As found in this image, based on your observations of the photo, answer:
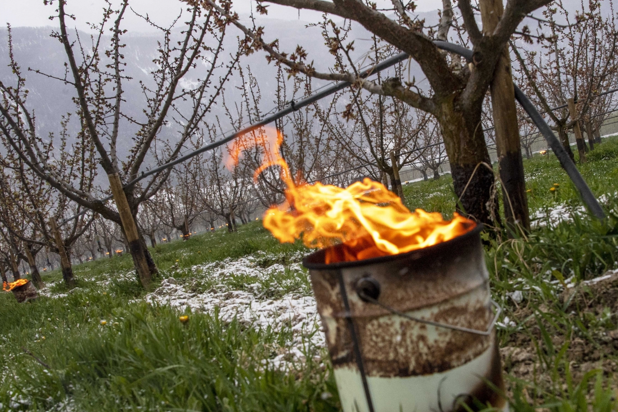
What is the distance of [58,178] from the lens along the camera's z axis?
6.72 m

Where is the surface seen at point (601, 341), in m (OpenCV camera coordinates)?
(1.27, 0.59, 1.89)

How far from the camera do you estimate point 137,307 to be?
365 cm

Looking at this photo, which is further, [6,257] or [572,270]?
[6,257]

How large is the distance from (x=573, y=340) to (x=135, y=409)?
2.02 meters

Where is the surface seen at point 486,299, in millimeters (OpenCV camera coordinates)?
(609, 321, 1484)

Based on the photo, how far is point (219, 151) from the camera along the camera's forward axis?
20.7m

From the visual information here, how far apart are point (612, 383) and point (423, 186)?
1489 cm

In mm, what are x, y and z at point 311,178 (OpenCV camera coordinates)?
(87, -1009, 15944)

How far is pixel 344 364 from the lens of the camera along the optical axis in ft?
4.83

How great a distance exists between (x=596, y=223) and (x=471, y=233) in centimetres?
159

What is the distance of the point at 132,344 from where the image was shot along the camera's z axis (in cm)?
256

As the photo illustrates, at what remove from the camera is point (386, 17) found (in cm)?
277

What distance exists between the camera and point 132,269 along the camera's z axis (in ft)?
32.9

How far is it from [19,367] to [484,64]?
3.62 m

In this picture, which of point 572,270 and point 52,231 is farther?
point 52,231

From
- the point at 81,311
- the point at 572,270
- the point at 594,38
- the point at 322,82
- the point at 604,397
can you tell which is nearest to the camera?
the point at 604,397

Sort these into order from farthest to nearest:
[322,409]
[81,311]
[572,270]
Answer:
[81,311]
[572,270]
[322,409]

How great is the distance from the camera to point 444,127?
3002 millimetres

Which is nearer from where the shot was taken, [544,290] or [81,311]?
[544,290]

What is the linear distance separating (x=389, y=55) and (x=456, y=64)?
503 cm

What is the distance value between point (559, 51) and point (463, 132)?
909cm

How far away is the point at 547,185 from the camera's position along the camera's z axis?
6078 millimetres
